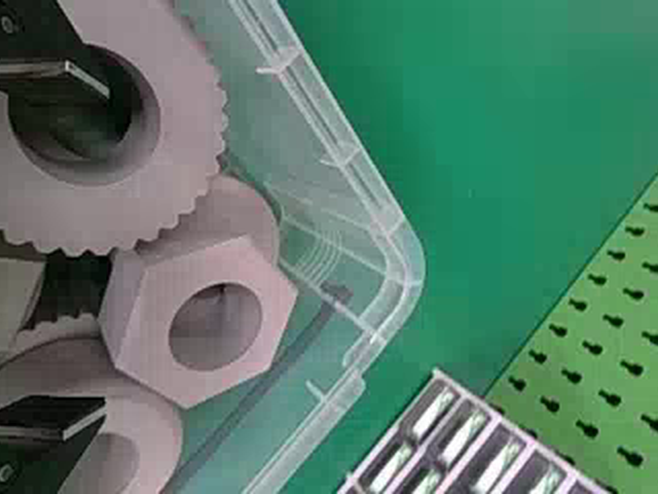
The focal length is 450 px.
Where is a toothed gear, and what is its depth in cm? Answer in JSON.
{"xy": [56, 210], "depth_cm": 16.2}
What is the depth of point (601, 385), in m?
0.574
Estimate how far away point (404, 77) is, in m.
0.368
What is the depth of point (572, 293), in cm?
66.6
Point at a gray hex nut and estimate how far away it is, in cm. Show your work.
Position in the image: (192, 357)
Opposite edges: (104, 327), (289, 318)
Size in pixels = sqrt((289 - 104)^2 + (327 - 318)^2) = 185 px
Physical size ≈ 9.3 cm
Depth = focal length * physical size / size in pixels = 450 * 9.3 / 185 = 22.6 cm
